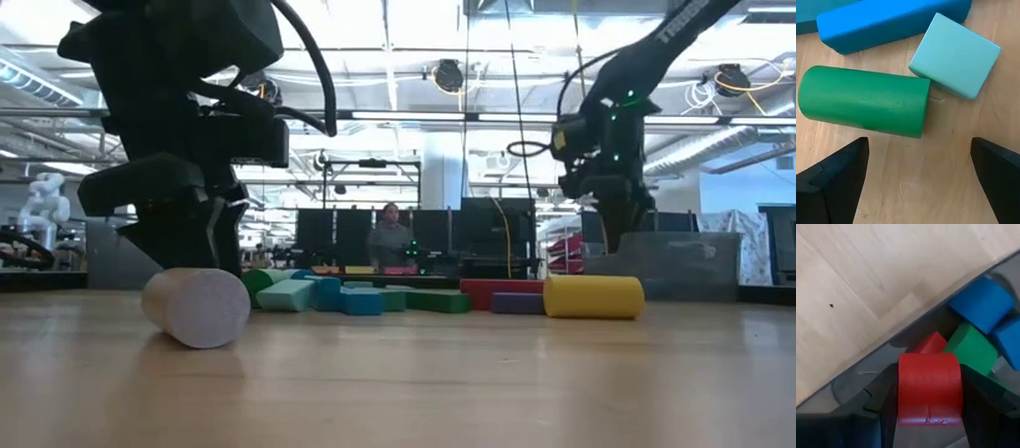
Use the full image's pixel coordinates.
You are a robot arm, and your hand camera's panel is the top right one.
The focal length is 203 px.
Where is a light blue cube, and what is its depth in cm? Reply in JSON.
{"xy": [954, 56], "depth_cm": 9.6}
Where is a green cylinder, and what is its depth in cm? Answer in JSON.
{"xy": [862, 101], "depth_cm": 9.2}
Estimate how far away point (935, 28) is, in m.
0.096
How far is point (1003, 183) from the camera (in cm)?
7.8
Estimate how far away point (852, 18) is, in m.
0.098
